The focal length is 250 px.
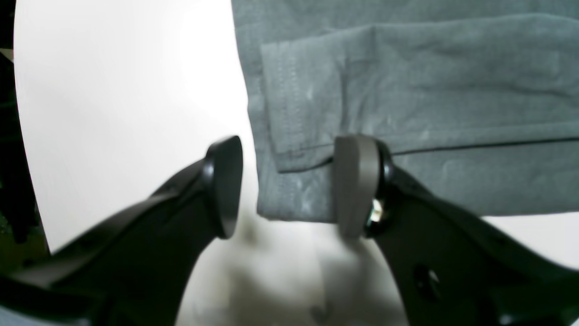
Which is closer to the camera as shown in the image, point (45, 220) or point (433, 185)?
point (433, 185)

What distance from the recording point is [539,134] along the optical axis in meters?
0.127

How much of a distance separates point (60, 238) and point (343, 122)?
0.245m

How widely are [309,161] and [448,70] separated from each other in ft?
0.286

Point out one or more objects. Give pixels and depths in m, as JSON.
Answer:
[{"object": "T-shirt", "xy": [407, 90], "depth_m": 0.134}]

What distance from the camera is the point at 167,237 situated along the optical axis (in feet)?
0.229

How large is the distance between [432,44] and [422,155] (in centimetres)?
5.8

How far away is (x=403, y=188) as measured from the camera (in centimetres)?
7.9

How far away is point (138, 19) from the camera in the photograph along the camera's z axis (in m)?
0.160

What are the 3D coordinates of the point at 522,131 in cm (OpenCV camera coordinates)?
(12.1, -1.8, 12.8)

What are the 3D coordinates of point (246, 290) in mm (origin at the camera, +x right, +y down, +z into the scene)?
(-34, 89, 174)

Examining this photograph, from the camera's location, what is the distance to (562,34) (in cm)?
11.8

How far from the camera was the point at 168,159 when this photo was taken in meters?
0.170

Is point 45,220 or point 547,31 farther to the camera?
point 45,220

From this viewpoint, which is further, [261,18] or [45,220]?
[45,220]

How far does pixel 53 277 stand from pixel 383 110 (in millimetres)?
142

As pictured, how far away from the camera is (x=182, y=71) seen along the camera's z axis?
0.159 meters

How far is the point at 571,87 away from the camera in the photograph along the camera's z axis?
0.399ft
